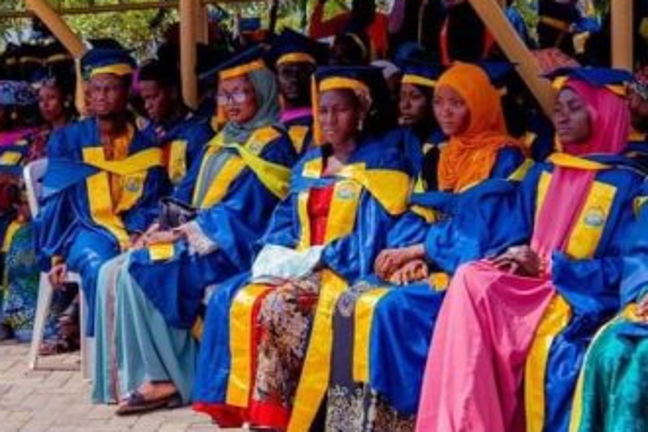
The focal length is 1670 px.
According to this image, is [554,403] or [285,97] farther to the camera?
[285,97]

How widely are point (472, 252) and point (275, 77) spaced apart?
1717 millimetres

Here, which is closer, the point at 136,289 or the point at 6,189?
the point at 136,289

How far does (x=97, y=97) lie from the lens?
7650mm

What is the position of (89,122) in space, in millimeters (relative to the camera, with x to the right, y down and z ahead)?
(-1114, -444, 7866)

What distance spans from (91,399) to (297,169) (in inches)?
52.1

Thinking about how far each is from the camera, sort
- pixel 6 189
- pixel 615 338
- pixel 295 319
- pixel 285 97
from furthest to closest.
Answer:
pixel 6 189 → pixel 285 97 → pixel 295 319 → pixel 615 338

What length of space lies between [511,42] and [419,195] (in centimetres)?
64

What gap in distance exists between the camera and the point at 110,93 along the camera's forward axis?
7.67 m

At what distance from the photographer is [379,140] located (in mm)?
6442

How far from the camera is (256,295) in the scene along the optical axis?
241 inches

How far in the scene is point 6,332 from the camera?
8.53 m

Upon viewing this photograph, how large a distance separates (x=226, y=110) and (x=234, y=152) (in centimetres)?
24

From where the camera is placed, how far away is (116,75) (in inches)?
302

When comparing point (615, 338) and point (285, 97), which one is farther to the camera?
point (285, 97)

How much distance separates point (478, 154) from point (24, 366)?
2691 millimetres

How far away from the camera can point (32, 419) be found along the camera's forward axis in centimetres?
668

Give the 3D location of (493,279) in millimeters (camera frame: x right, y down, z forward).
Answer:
(539, 203, 5414)

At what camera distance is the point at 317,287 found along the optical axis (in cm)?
614

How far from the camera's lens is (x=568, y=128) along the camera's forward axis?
5753 mm

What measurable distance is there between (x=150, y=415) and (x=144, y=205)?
118 centimetres

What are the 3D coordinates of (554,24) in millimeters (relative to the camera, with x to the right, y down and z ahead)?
(1161, -970, 8566)

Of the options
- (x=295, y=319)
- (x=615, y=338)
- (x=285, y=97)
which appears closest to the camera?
(x=615, y=338)
